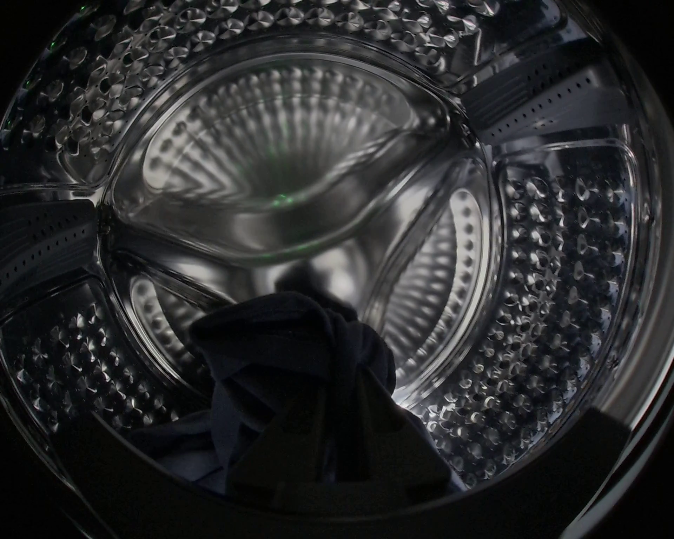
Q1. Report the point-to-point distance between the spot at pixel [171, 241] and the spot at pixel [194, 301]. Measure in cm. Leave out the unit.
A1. 5.9

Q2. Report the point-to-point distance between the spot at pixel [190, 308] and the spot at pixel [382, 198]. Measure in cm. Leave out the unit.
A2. 20.5

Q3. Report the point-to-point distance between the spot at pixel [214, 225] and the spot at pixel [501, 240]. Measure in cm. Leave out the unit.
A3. 33.3

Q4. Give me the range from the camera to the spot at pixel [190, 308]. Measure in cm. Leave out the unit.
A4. 14.5

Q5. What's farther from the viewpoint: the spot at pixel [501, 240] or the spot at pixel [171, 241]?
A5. spot at pixel [501, 240]

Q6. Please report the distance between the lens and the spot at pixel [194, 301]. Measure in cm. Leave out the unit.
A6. 14.0

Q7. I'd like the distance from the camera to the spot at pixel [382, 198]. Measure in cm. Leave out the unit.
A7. 15.0

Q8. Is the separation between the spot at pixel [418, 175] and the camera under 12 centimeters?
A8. no

